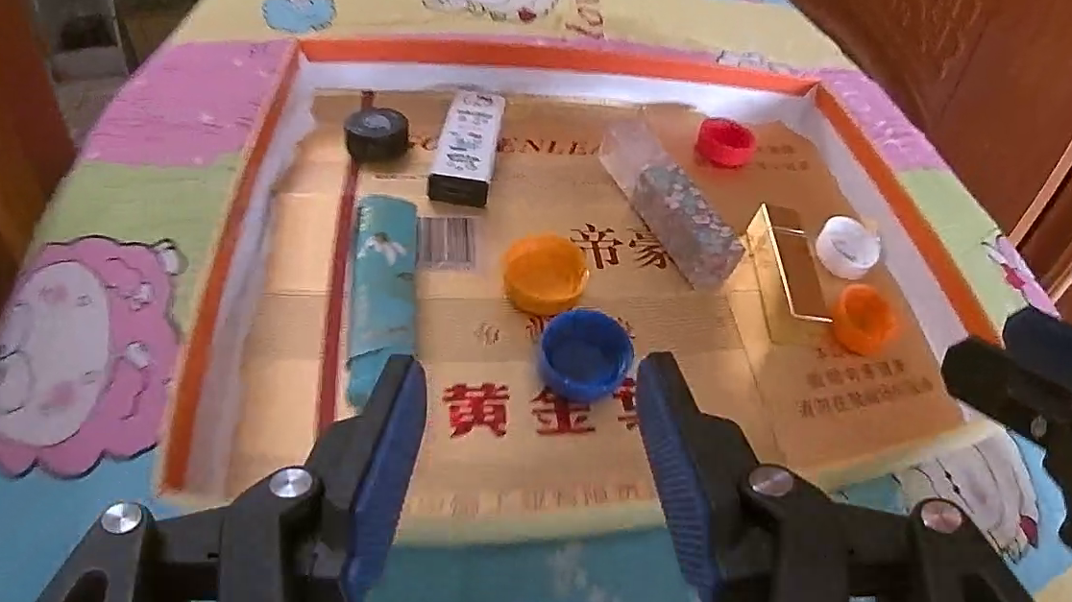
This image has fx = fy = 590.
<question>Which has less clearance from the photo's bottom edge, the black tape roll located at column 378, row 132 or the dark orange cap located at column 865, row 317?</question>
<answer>the dark orange cap</answer>
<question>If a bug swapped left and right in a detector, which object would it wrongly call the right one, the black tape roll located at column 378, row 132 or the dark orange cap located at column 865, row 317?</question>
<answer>the black tape roll</answer>
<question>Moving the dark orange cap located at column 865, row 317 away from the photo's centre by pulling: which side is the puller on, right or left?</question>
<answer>right</answer>
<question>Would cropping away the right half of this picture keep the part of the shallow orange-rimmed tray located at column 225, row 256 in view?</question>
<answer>yes</answer>
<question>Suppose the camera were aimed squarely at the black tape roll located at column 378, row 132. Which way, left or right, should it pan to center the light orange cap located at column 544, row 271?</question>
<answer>right</answer>
